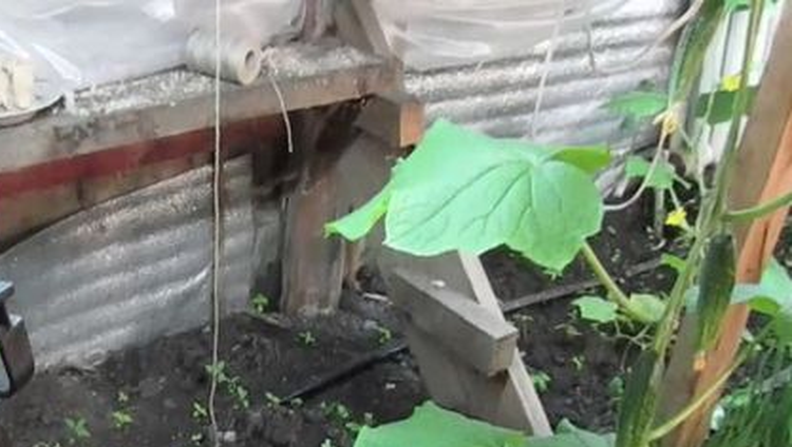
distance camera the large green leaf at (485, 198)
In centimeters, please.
It's roughly 116 centimetres from the lens.
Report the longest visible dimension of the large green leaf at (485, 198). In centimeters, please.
19 centimetres or so.
